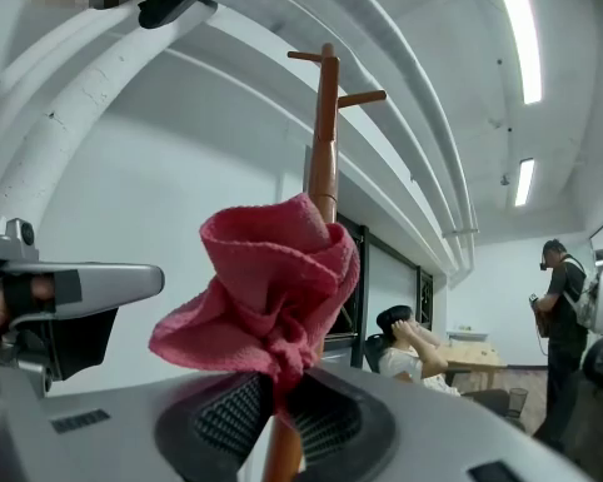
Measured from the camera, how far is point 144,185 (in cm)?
36.8

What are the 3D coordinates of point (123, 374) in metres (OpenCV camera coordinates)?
(-0.392, 0.288, 0.244)

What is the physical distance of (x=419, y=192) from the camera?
1.505m

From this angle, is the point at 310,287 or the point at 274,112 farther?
the point at 274,112

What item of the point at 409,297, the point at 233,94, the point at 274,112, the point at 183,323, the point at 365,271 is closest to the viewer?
the point at 183,323

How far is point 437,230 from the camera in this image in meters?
1.835

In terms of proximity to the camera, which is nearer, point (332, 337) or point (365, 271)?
point (332, 337)

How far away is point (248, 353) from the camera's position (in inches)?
2.93

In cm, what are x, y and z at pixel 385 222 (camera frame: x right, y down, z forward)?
(62.3, -14.6, 135.8)

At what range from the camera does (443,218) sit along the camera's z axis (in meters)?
1.560

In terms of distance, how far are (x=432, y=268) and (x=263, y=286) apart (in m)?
3.007

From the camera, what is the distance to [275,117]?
28.54 inches

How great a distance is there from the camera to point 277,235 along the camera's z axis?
8.7cm

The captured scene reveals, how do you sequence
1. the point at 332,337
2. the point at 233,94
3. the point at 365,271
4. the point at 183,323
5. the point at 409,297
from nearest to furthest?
the point at 183,323
the point at 233,94
the point at 332,337
the point at 365,271
the point at 409,297

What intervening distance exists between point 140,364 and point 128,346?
5.3cm

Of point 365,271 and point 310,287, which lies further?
point 365,271

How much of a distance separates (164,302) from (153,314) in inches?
1.56

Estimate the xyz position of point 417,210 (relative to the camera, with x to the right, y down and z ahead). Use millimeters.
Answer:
(1008, -277, 1543)

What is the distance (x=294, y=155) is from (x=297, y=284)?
719 mm

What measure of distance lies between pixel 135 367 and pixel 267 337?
45.9 centimetres

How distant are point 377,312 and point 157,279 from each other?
1738 millimetres

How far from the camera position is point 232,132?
0.574 metres

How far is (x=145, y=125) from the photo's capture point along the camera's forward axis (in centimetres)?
38.2
